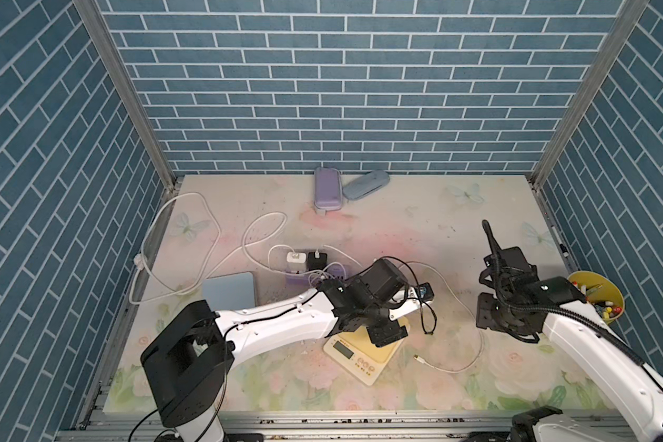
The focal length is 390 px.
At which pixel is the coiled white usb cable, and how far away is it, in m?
(294, 253), 0.923 m
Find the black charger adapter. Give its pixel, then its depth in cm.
(314, 264), 95.0 cm
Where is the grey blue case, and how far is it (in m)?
(371, 182), 1.198 m
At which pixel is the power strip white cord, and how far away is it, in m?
(210, 267), 1.017 m
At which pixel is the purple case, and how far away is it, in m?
(328, 190), 1.176 m
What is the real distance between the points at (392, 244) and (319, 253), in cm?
24.5
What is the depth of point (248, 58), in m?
0.96
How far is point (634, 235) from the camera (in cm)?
86.8
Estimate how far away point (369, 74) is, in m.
0.99
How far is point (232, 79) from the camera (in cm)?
100.9
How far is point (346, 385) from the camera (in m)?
0.84
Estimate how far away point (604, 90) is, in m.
0.98
